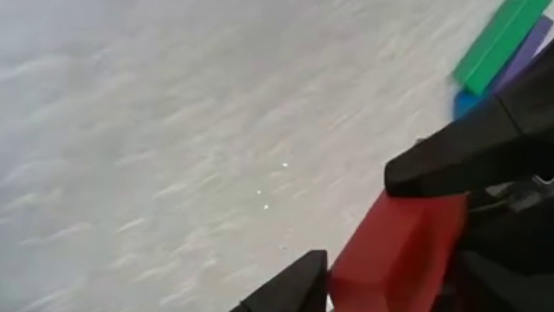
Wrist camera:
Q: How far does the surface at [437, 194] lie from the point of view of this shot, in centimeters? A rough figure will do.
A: 11 cm
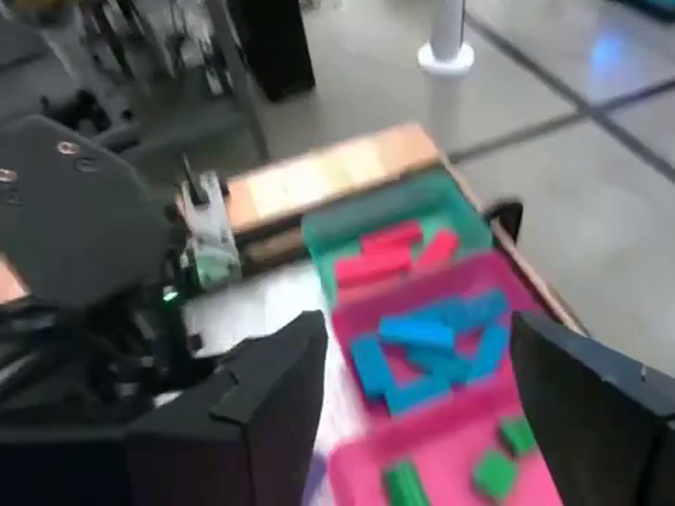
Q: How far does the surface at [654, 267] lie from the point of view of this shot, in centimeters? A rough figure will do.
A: 134 cm
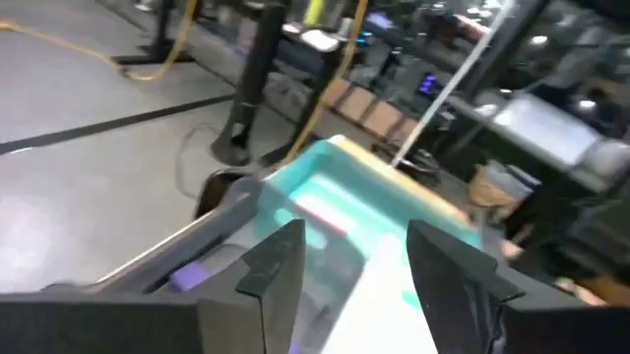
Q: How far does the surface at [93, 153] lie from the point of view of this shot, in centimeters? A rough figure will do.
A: 147 cm
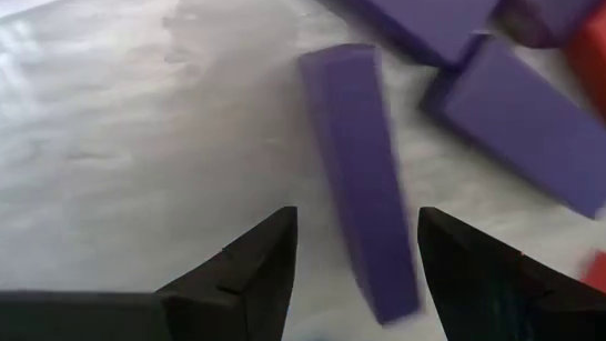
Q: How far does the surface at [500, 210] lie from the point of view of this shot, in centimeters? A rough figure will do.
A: 13 cm
